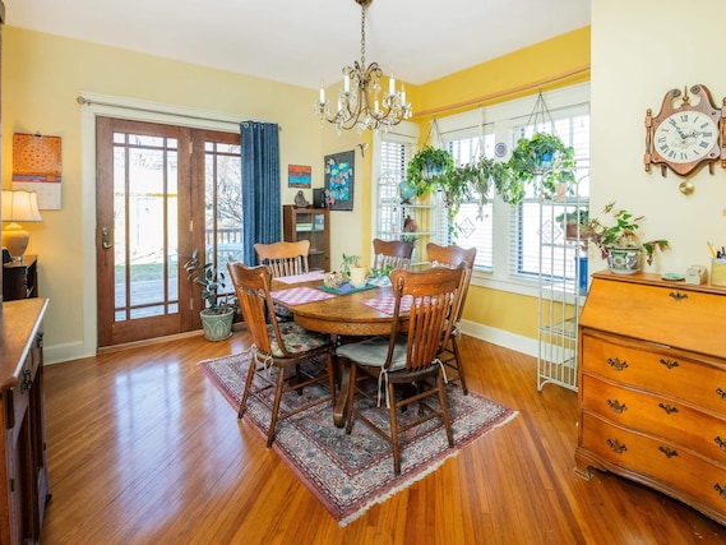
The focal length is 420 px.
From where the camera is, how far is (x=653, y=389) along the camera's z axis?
71.8 inches

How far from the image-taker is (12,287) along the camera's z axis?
2.89 metres

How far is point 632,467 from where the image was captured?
1.91 metres

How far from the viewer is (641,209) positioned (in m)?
2.28

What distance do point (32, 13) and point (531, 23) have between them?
376 cm

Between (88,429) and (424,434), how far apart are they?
199 cm

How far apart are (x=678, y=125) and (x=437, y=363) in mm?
1746

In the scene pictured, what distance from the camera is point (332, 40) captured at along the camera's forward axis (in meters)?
3.58

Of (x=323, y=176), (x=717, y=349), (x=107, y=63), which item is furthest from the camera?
(x=323, y=176)

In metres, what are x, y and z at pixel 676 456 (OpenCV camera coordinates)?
(1.35, 0.79, 1.76)

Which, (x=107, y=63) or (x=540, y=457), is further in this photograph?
(x=107, y=63)

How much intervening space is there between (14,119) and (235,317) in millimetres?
2514

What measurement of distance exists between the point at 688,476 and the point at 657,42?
2.11m

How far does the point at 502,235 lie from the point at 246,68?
307 cm

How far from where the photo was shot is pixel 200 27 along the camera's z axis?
3.42 meters

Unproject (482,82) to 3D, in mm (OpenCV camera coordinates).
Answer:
(1161, -1835, 4040)

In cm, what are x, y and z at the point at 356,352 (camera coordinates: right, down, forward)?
(-3, 45, 239)

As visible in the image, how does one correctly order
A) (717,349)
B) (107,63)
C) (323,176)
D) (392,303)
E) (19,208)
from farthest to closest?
(323,176), (107,63), (19,208), (392,303), (717,349)

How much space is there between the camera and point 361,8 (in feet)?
9.87

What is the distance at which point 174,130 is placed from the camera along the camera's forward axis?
422 centimetres

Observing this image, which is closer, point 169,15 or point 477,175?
point 169,15

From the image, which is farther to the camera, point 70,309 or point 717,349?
point 70,309

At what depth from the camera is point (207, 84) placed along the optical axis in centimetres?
435
